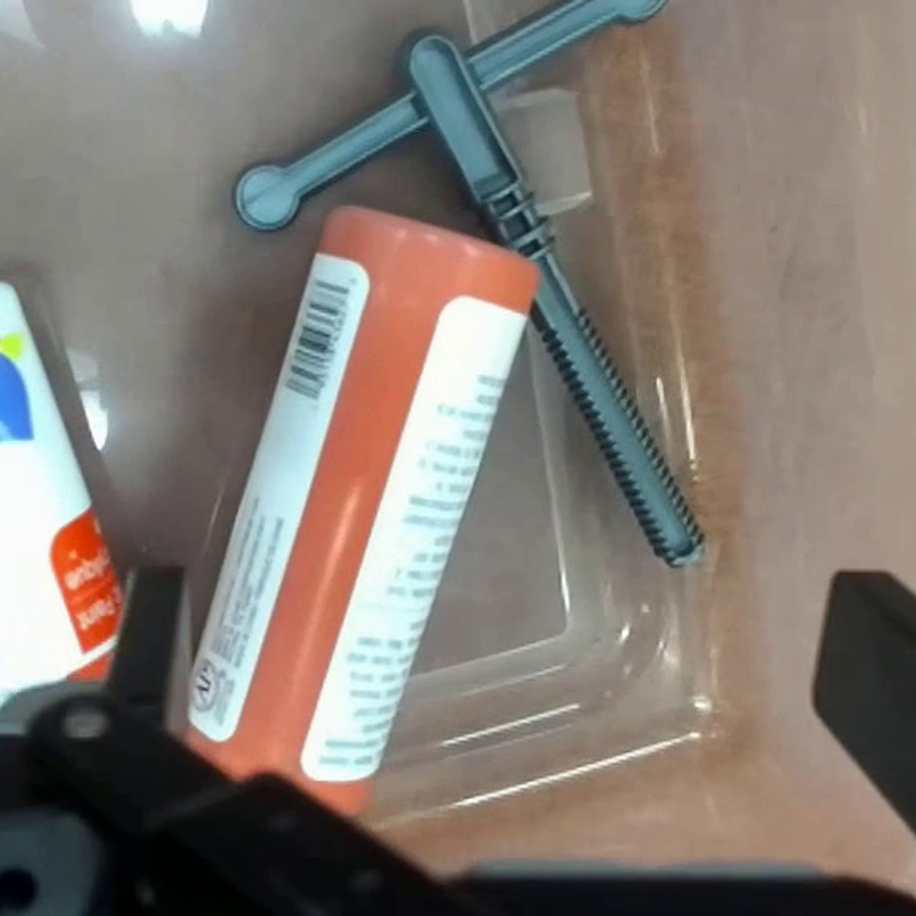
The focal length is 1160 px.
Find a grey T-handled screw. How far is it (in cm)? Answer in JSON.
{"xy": [432, 61], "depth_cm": 27.5}
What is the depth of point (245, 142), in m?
0.29
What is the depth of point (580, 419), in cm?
31.0
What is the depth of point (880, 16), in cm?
22.2
